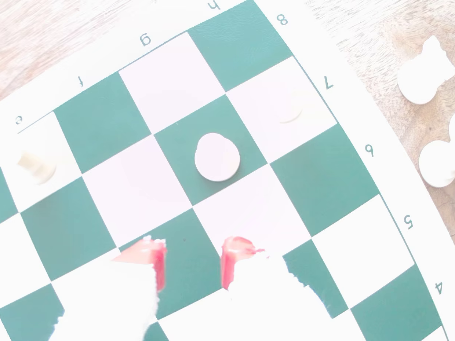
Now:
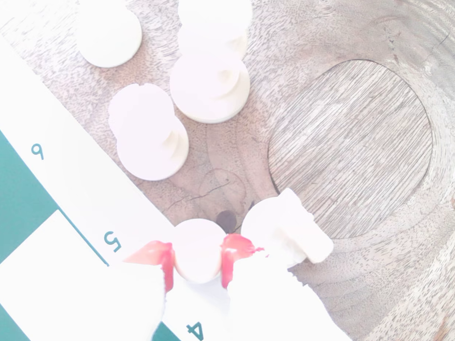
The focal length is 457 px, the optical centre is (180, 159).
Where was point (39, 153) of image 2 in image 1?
[370, 151]
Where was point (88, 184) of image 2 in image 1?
[400, 181]
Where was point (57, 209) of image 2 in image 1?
[378, 194]
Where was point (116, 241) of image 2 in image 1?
[410, 222]
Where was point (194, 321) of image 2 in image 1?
[439, 281]
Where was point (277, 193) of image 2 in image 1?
out of view
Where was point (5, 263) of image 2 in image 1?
[333, 227]
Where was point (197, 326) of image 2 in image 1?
[440, 284]
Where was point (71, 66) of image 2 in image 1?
[392, 94]
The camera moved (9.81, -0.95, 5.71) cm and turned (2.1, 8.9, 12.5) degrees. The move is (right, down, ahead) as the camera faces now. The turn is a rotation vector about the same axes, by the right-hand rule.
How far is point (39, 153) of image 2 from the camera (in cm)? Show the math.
Same point in image 1: (370, 151)
Lens distortion: too large to triangulate
Estimated depth: about 14.0 cm
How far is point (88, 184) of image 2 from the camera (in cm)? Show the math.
Same point in image 1: (400, 181)
Lens distortion: too large to triangulate
Estimated depth: about 13.7 cm
